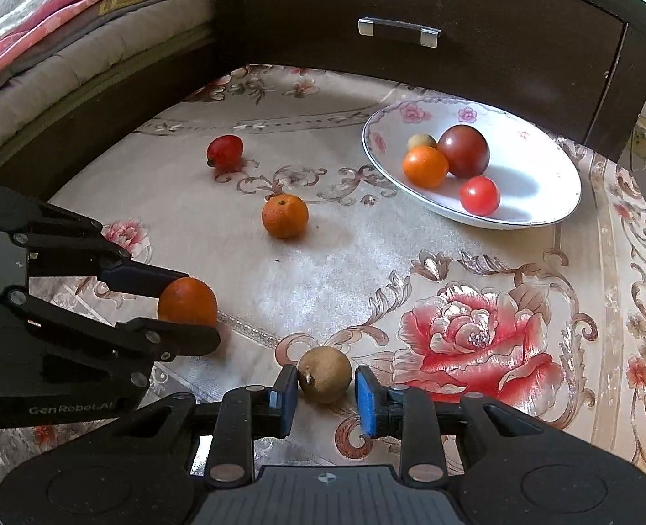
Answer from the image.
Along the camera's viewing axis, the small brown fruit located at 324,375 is 130 mm out.
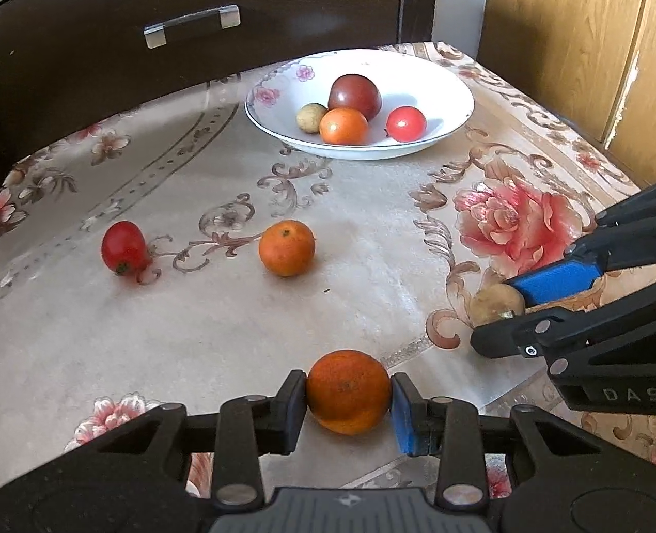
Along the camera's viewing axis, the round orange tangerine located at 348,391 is 135 mm out.
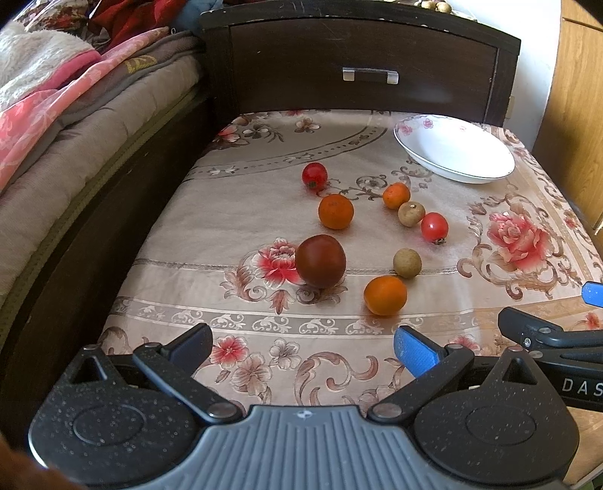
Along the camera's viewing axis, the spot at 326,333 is 210 mm out.
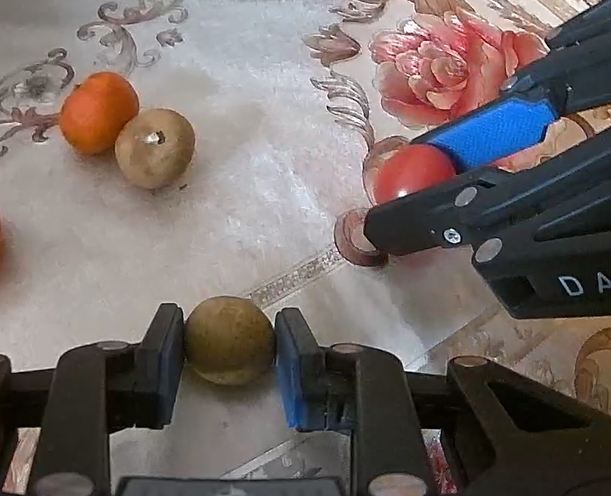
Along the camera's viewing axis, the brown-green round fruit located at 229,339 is 144 mm out.
